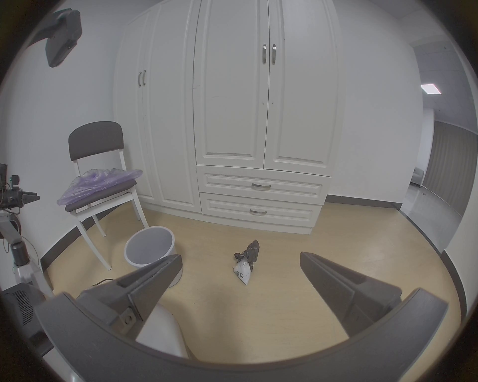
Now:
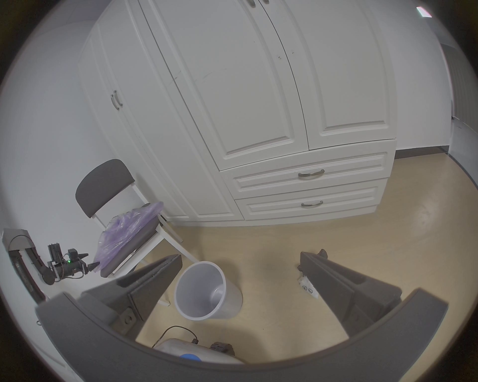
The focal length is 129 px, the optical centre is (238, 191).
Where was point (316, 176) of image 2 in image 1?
[265, 189]
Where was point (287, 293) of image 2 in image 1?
[221, 276]
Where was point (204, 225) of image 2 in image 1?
[164, 211]
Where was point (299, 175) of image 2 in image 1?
[252, 185]
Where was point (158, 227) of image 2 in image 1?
[132, 188]
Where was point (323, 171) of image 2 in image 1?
[270, 186]
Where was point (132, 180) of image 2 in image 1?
[122, 147]
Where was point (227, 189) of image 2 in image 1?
[197, 181]
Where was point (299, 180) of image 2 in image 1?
[251, 189]
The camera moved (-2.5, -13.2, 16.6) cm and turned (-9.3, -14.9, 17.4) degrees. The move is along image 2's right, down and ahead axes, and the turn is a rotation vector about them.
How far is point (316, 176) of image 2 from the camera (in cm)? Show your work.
Match in image 1: (265, 189)
Lens distortion: too large to triangulate
Depth: about 49.0 cm
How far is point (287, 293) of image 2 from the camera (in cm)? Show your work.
Match in image 1: (221, 276)
Lens distortion: too large to triangulate
Depth: about 45.2 cm
